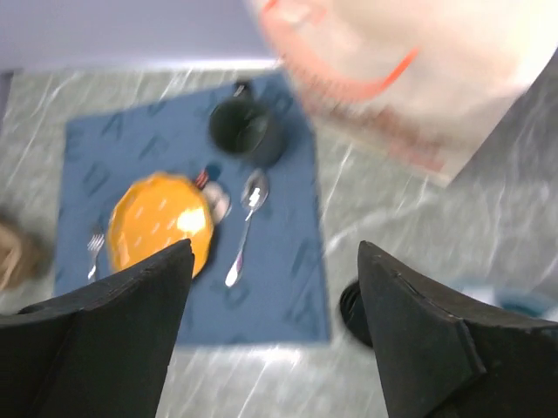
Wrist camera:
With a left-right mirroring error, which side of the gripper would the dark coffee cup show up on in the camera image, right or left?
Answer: right
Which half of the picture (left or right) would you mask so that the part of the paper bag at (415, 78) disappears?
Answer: right
